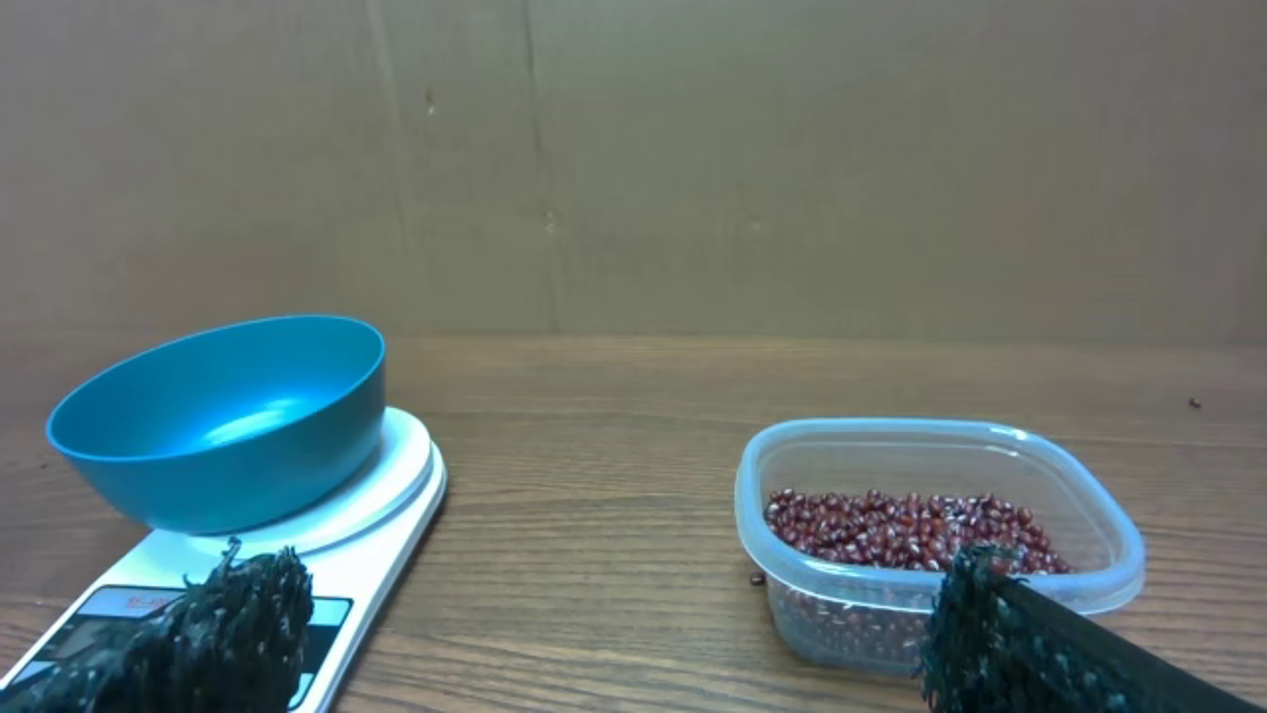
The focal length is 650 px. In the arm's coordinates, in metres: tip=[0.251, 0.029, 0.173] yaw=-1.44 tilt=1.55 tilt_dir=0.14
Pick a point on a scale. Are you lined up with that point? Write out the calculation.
Scale: pixel (357, 517)
Going straight down, the gripper lands: below the picture
Error right in the picture ~ -0.156 m
Error up in the picture ~ 0.202 m
Picture right, in the arm's axes = (cos(yaw), sin(yaw)) = (cos(-1.44), sin(-1.44)) = (0.130, -0.991)
Picture up, in the arm's axes = (-sin(yaw), cos(yaw)) = (0.991, 0.130)
Move = error right * picture right + error up * picture up = -0.156 * (0.130, -0.991) + 0.202 * (0.991, 0.130) = (0.180, 0.181) m
Target = tip + move = (0.251, 0.029) + (0.180, 0.181) = (0.431, 0.210) m
Length of the move = sqrt(0.180**2 + 0.181**2) = 0.255 m
Lined up (within 0.02 m)? 0.255 >= 0.02, so no
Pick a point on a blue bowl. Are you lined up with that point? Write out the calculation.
Blue bowl: pixel (218, 420)
Going straight down, the gripper lands: below the picture
Error right in the picture ~ -0.277 m
Error up in the picture ~ 0.284 m
Picture right, in the arm's axes = (cos(yaw), sin(yaw)) = (cos(-1.44), sin(-1.44)) = (0.130, -0.991)
Picture up, in the arm's axes = (-sin(yaw), cos(yaw)) = (0.991, 0.130)
Move = error right * picture right + error up * picture up = -0.277 * (0.130, -0.991) + 0.284 * (0.991, 0.130) = (0.245, 0.311) m
Target = tip + move = (0.251, 0.029) + (0.245, 0.311) = (0.496, 0.340) m
Length of the move = sqrt(0.245**2 + 0.311**2) = 0.396 m
Lined up (within 0.02 m)? 0.396 >= 0.02, so no
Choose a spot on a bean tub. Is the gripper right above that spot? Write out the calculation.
Bean tub: pixel (931, 535)
Going straight down, the gripper lands: below the picture
Error right in the picture ~ 0.136 m
Error up in the picture ~ 0.167 m
Picture right, in the arm's axes = (cos(yaw), sin(yaw)) = (cos(-1.44), sin(-1.44)) = (0.130, -0.991)
Picture up, in the arm's axes = (-sin(yaw), cos(yaw)) = (0.991, 0.130)
Move = error right * picture right + error up * picture up = 0.136 * (0.130, -0.991) + 0.167 * (0.991, 0.130) = (0.183, -0.113) m
Target = tip + move = (0.251, 0.029) + (0.183, -0.113) = (0.434, -0.084) m
Length of the move = sqrt(0.183**2 + (-0.113)**2) = 0.215 m
Lined up (within 0.02 m)? 0.215 >= 0.02, so no
